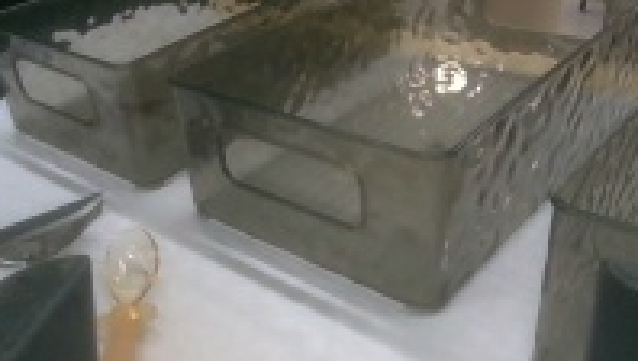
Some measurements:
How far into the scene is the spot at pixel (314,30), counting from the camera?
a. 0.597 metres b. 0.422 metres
b
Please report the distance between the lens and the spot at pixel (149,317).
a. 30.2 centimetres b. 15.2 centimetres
a
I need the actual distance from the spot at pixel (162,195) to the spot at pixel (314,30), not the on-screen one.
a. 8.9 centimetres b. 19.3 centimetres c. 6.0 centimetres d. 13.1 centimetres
d
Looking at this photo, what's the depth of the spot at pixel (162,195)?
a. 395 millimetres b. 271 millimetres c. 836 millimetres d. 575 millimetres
a
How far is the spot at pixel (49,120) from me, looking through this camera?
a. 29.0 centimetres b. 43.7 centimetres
b
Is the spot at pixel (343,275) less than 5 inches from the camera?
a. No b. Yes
a
